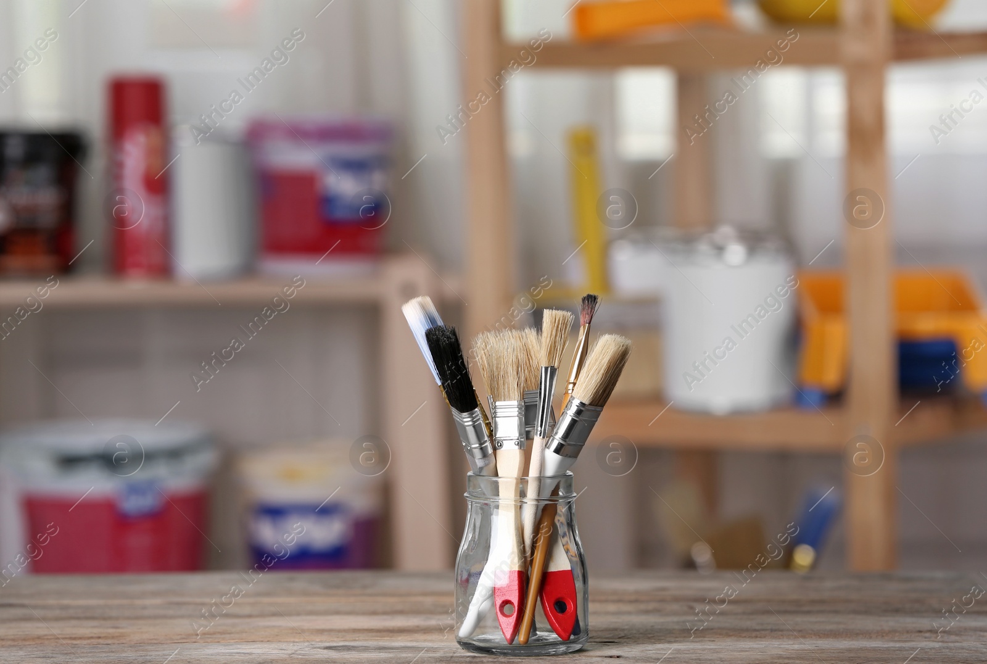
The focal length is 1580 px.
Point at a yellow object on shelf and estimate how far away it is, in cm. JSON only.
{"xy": [588, 208], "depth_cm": 187.5}
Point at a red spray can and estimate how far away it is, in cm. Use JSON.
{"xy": [138, 177], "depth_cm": 201.1}
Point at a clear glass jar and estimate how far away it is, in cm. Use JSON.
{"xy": [511, 571], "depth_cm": 98.2}
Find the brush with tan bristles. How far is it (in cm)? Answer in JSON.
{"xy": [557, 464], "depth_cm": 99.7}
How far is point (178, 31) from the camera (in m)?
2.202
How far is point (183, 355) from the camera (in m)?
2.243
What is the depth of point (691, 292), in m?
1.676
